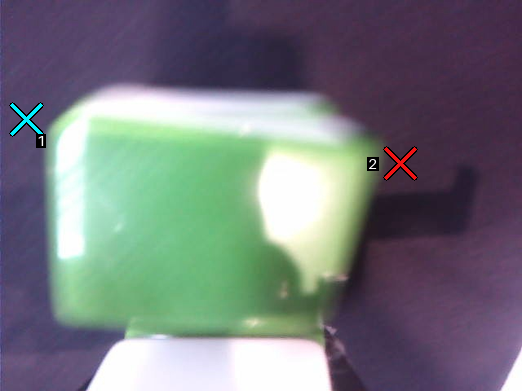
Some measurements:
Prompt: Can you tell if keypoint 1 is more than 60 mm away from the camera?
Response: yes

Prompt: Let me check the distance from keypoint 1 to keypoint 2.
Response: approx. 96 mm

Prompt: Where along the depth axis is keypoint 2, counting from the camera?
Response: approx. 103 mm

